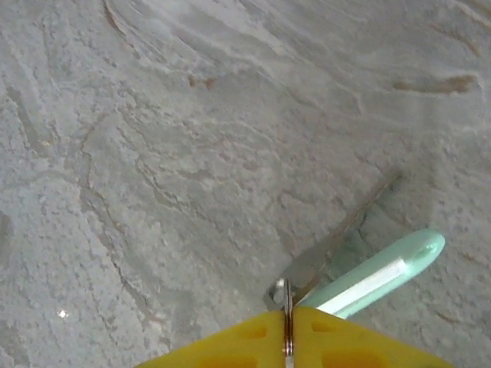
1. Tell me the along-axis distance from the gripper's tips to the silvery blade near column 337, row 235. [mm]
In the pointing direction, the distance still to close between the jaws and the silvery blade near column 337, row 235 is 29 mm.
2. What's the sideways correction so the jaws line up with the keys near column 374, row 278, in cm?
I need to move sideways to line up with the keys near column 374, row 278, and the move is 2.2 cm right.
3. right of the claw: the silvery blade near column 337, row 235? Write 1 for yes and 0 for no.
1
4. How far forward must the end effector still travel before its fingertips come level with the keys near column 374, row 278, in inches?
The fingertips would come level with the keys near column 374, row 278 after a forward move of 0.4 in.
